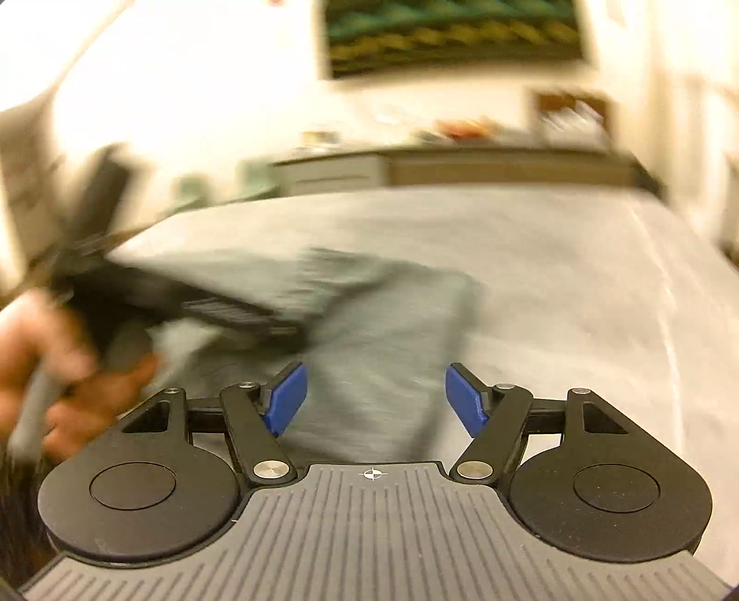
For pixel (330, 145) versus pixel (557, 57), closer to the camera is pixel (557, 57).
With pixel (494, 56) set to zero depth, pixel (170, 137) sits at eighty centimetres.
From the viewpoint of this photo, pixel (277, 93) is one hundred eighty-two centimetres away.
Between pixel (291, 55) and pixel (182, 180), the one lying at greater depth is pixel (182, 180).
